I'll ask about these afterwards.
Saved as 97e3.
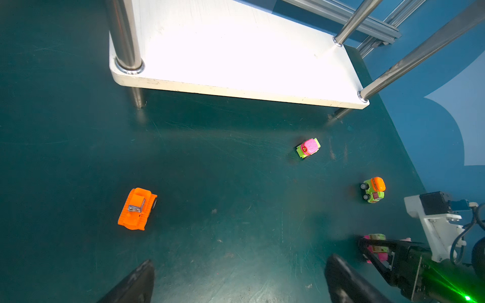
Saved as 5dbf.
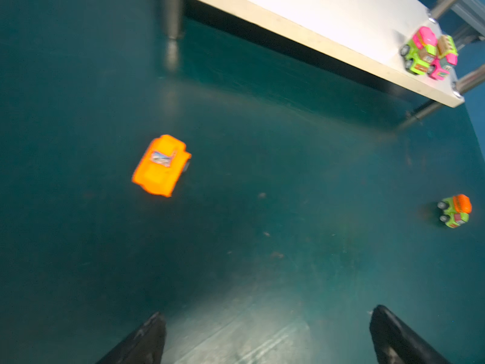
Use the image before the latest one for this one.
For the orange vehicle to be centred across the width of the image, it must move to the right.
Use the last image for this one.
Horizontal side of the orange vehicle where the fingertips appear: right
